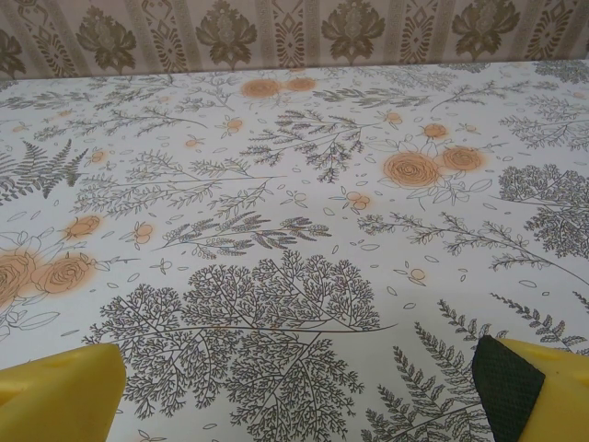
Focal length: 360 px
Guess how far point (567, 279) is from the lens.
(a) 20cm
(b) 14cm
a
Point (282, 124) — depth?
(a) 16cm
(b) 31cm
b
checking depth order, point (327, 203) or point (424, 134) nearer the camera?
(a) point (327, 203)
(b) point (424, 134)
a
